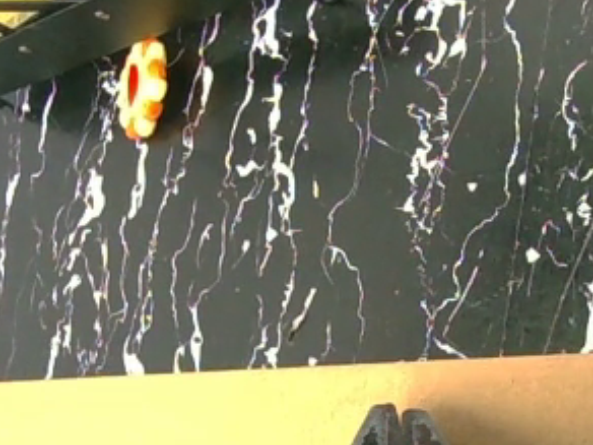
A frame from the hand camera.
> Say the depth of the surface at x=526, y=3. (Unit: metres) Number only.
0.375
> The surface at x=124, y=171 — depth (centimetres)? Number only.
58.1
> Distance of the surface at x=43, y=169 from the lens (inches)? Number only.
26.1
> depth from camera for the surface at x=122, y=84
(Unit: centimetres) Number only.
57.2
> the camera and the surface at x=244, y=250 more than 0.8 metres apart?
No
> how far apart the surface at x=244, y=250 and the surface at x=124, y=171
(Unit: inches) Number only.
5.8
